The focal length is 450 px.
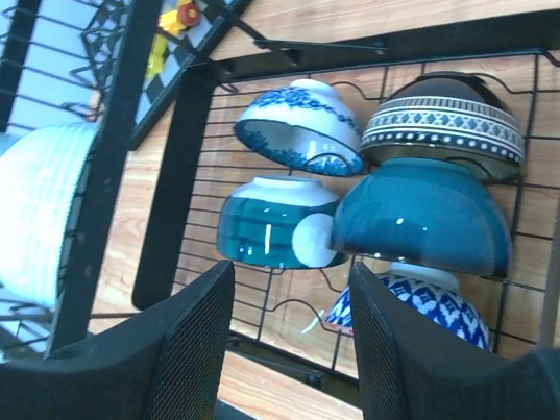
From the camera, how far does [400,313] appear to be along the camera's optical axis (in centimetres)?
9.5

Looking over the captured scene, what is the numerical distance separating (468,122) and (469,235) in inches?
2.65

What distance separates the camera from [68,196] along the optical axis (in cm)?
22.7

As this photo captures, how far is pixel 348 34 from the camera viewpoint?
468 mm

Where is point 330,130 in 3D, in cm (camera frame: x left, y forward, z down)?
(-3.9, 34.1, -6.0)

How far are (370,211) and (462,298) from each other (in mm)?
83

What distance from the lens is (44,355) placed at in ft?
0.86

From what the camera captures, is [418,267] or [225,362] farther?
[225,362]

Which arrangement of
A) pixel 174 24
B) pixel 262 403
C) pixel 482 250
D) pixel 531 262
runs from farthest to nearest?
pixel 174 24, pixel 262 403, pixel 531 262, pixel 482 250

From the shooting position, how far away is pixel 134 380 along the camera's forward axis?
0.212ft

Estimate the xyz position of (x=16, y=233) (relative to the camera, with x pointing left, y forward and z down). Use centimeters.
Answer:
(13.1, 23.1, 1.2)

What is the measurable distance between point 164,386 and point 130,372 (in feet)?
0.04

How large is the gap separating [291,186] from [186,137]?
231 millimetres

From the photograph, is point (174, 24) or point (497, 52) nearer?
point (497, 52)

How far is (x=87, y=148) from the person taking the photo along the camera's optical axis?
23.9 centimetres

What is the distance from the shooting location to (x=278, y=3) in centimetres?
54.5

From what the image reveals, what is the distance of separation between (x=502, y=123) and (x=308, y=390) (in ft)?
0.97

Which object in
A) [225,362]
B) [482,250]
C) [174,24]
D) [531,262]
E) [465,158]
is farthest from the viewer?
[174,24]

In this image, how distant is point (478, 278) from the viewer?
0.34 metres

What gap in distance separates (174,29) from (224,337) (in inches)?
22.53

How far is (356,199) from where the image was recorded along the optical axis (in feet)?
0.95

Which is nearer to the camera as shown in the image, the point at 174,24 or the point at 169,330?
the point at 169,330

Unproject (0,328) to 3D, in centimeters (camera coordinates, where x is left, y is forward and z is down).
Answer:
(18.7, 31.1, 8.0)
